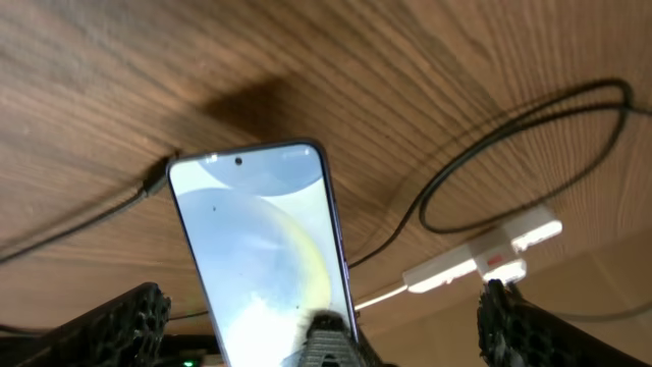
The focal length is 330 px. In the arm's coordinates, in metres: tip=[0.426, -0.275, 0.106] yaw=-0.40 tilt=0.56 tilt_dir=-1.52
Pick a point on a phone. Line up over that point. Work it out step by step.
Phone: at (252, 193)
Spot straight below the gripper: (264, 69)
Offset right in the picture ≈ -0.017 m
Offset up in the picture ≈ -0.026 m
Picture right, in the arm's axes = (cos(yaw), sin(yaw)) = (cos(-0.40), sin(-0.40)) = (0.921, -0.389)
Picture up, in the arm's axes = (-sin(yaw), cos(yaw)) = (0.389, 0.921)
Move = offset right × picture right + offset up × picture up = -0.017 × (0.921, -0.389) + (-0.026) × (0.389, 0.921) = (-0.026, -0.017) m
New position = tip + move = (0.426, -0.275) + (-0.026, -0.017) = (0.400, -0.292) m
Length of the move = √((-0.026)² + (-0.017)²) = 0.031 m
Lined up before moving (within 0.02 m)? 0.031 ≥ 0.02, so no
